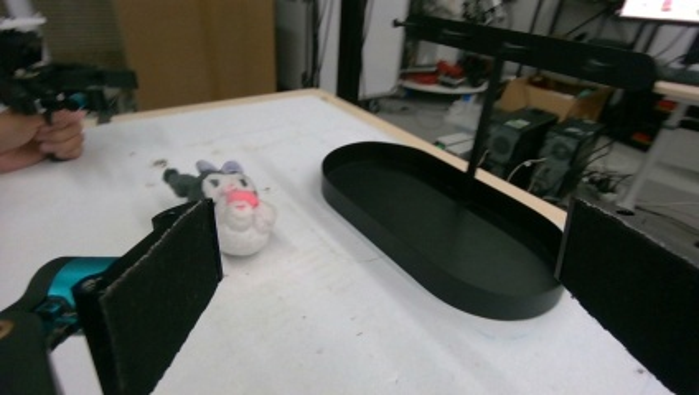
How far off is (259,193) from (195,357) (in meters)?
0.21

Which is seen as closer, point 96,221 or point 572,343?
point 572,343

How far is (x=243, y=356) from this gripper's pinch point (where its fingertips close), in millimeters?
186

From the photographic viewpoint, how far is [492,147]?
62.80 inches

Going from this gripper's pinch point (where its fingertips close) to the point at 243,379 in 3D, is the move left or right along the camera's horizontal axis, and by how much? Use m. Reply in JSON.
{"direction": "left", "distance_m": 0.077}

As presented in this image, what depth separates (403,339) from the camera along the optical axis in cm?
26.3

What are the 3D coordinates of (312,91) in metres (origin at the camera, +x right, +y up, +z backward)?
(-0.086, 0.246, -0.835)

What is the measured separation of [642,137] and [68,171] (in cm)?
294.8

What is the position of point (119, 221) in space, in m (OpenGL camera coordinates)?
(-0.231, -0.025, -0.358)

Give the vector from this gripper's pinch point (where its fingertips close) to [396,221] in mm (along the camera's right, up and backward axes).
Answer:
(42, -20, -275)

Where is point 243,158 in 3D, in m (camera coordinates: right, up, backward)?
(-0.144, 0.052, -0.488)

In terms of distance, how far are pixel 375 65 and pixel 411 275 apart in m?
2.36

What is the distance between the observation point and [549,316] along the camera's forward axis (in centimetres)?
29.0

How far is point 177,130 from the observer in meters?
0.55

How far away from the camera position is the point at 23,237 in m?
0.33

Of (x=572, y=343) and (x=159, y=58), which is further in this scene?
(x=159, y=58)

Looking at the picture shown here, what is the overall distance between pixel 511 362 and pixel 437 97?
296.5cm

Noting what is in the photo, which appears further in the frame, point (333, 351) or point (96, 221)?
point (96, 221)

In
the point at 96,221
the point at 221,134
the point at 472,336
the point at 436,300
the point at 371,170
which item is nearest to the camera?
the point at 472,336

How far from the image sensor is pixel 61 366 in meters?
0.23

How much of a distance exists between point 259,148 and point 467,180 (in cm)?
29.0

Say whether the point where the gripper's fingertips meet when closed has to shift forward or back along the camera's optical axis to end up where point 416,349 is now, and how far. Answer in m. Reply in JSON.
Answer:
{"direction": "forward", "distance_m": 0.145}

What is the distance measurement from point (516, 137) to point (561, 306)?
1.35 metres

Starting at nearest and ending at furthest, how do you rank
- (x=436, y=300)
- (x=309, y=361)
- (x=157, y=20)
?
(x=309, y=361) → (x=436, y=300) → (x=157, y=20)

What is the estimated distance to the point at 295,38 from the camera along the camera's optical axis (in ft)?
7.34

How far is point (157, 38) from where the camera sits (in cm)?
162.7

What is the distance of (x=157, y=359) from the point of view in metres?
0.07
